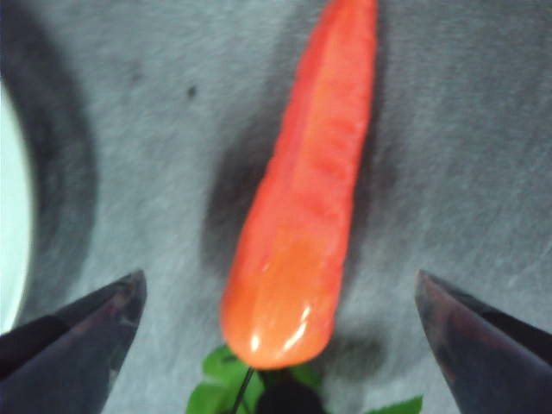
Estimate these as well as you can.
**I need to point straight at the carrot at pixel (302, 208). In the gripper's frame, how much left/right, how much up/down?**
right: 0.7 cm, up: 2.4 cm

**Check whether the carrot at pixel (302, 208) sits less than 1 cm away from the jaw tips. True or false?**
false

